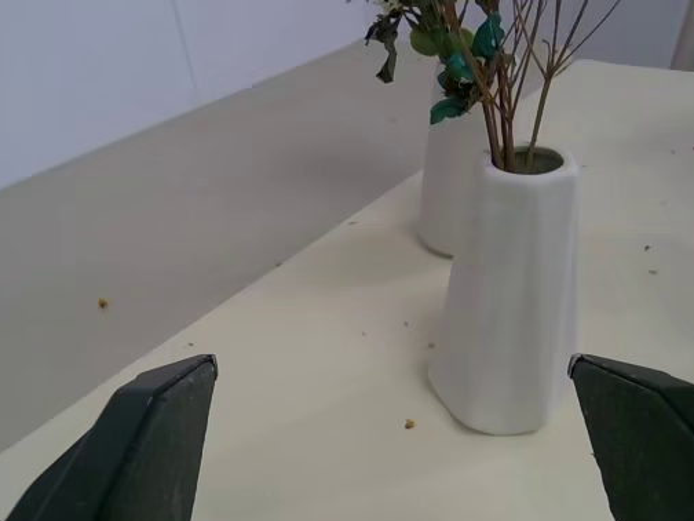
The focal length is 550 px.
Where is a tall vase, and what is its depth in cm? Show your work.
Position in the image: (507, 334)
Edge pixels: (485, 432), (549, 150)
Size in pixels = √((549 - 485)² + (432 - 150)²) = 289 px
Actual size ≈ 14.5 cm
Distance = focal length × actual size / size in pixels = 550 × 14.5 / 289 = 27.6 cm
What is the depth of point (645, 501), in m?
0.079
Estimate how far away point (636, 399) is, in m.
0.082
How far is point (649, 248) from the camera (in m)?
0.410
